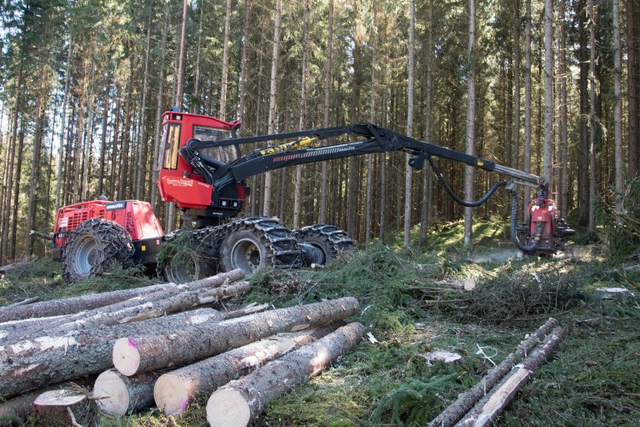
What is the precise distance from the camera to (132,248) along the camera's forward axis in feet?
33.5

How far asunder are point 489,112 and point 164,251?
84.4ft

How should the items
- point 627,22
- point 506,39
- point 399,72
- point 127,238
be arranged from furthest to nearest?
point 399,72 → point 506,39 → point 627,22 → point 127,238

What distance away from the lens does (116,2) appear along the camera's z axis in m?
26.9

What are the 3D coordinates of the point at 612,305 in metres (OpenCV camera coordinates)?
(3.72, 1.17, 6.43)

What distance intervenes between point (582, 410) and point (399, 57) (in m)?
23.6

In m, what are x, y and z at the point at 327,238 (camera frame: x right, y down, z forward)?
(0.17, 0.53, 10.97)

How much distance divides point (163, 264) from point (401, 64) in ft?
61.6

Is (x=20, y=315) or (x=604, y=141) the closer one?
(x=20, y=315)

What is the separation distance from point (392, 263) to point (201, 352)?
4.45 m

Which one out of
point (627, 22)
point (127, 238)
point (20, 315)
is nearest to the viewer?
point (20, 315)

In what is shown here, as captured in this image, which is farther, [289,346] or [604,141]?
[604,141]

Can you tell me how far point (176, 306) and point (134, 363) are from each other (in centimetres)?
248

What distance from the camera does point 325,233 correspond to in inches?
436

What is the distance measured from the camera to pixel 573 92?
1152 inches

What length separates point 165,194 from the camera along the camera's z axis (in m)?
10.1

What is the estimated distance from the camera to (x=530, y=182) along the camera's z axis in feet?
36.1

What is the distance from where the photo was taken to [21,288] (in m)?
10.2

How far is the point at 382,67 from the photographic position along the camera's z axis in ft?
79.0

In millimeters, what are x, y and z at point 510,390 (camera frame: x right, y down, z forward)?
(1425, 1326, 3789)

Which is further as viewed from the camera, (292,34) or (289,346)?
(292,34)

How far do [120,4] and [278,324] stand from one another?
2701cm

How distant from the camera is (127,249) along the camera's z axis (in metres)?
10.1
